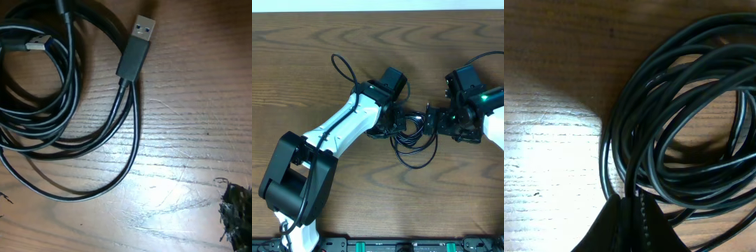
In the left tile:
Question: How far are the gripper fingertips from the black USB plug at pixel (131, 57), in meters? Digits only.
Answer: 0.093

